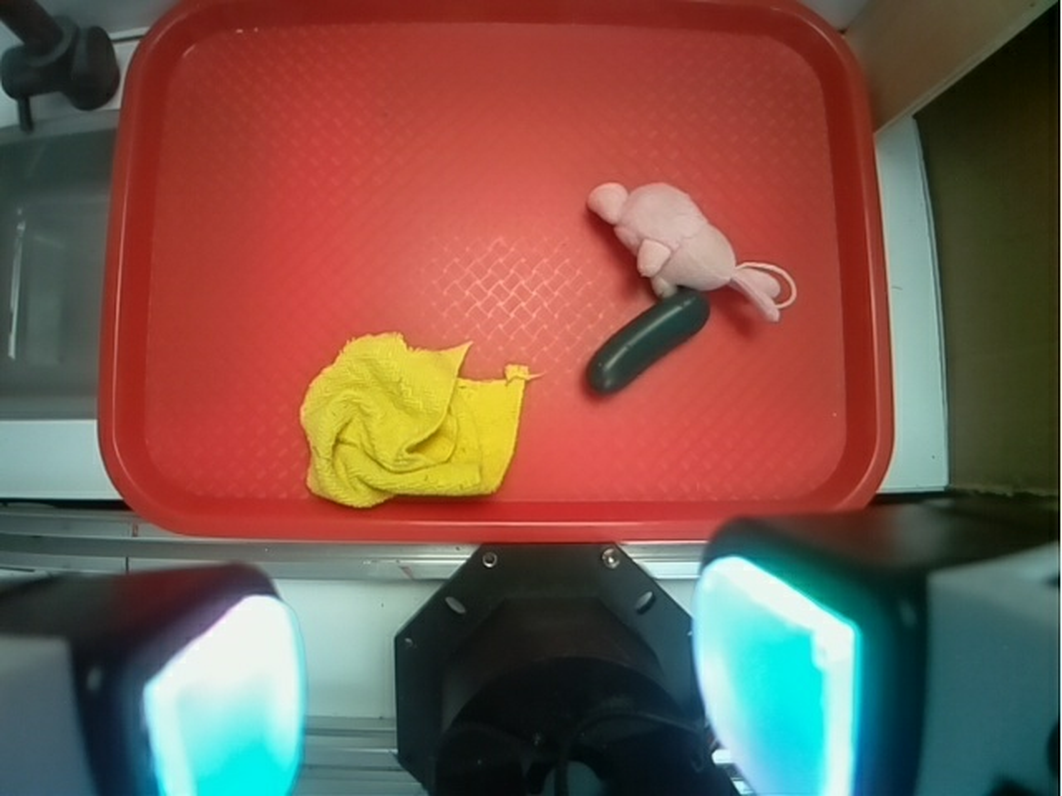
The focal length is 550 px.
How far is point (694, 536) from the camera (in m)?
0.27
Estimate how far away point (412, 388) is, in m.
0.25
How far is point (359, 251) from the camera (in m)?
0.28
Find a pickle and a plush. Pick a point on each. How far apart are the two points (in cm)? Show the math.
Pickle: at (646, 344), depth ~ 26.6 cm
Plush: at (676, 246), depth ~ 25.7 cm
Difference across the image ~ 4.7 cm
Depth difference = 26.6 - 25.7 = 0.9 cm
Total distance = sqrt(difference across the image**2 + depth difference**2) = sqrt(4.7**2 + 0.9**2) = 4.8 cm
